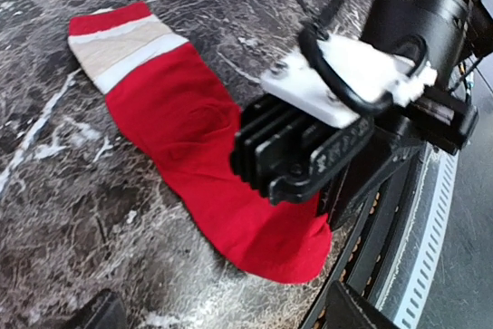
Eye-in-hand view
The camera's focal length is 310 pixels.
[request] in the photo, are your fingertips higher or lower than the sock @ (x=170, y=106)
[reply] lower
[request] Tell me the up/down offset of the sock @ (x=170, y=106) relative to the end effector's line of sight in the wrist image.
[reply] up: 21 mm
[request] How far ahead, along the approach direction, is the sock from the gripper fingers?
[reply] 136 mm
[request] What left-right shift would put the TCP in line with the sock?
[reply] left: 35 mm
